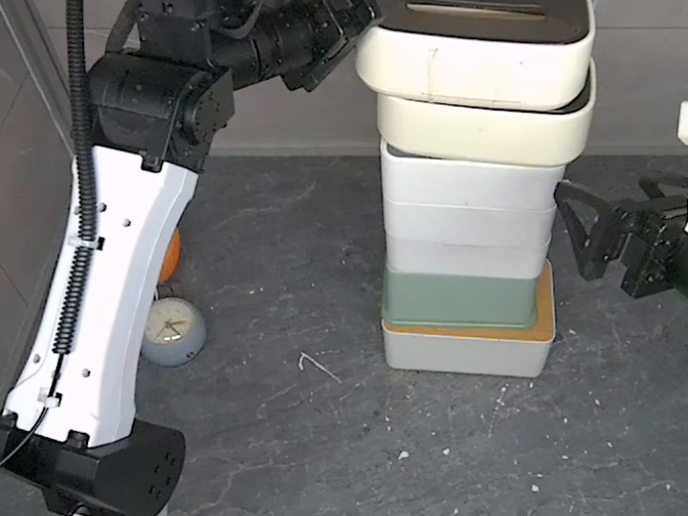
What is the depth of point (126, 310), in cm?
46.2
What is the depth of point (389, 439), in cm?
92.2
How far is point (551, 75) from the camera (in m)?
0.616
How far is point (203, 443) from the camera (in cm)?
92.3
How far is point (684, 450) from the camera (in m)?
0.918
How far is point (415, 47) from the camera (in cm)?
59.9
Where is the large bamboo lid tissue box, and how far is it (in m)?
(481, 351), 0.962 m
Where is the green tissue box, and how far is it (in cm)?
(410, 298), 90.2 cm
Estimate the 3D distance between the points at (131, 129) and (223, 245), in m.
0.673
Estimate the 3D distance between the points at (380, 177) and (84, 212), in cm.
33.3
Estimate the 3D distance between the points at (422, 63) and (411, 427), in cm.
50.5
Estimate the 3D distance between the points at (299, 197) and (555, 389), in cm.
49.2
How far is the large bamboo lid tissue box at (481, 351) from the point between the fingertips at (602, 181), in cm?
41.5
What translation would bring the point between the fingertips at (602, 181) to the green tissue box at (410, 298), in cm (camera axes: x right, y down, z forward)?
-15.6, 12.7, 29.7
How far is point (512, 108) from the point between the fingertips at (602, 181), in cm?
10.1
